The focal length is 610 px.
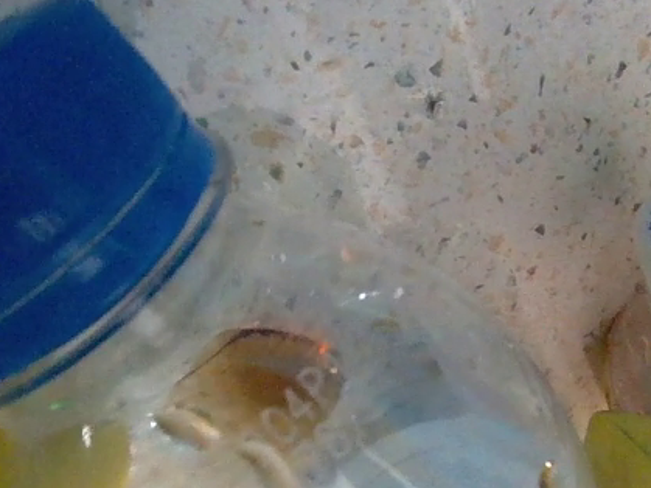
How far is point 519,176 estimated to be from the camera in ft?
0.379

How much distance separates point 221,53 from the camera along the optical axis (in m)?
0.084

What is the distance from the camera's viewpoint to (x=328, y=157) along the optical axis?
9.7 centimetres

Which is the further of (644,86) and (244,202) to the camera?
(644,86)

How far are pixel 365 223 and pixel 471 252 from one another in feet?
0.084

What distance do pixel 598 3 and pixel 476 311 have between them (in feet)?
0.206

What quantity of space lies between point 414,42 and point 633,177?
0.217ft

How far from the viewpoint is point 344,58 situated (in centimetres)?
9.2

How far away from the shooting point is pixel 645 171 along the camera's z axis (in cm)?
13.1

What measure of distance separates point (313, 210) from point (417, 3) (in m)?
0.037

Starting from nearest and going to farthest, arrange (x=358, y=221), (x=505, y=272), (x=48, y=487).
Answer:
1. (x=48, y=487)
2. (x=358, y=221)
3. (x=505, y=272)

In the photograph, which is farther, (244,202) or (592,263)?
(592,263)

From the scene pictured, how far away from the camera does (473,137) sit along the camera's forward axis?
10.7 cm

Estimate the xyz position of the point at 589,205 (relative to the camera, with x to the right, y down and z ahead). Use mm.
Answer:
(56, -8, 127)

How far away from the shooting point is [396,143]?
101 mm

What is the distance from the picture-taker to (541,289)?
13.0 cm

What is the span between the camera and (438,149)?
4.15 inches

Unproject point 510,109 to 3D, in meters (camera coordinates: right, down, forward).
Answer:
(0.034, -0.025, 0.109)

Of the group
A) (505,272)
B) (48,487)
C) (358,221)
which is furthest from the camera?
(505,272)

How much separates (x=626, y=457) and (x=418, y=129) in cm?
5.8

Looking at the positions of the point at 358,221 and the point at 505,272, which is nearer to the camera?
the point at 358,221

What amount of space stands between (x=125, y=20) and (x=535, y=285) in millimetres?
96

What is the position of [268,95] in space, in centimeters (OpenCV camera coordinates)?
(-0.8, -2.2, 8.9)
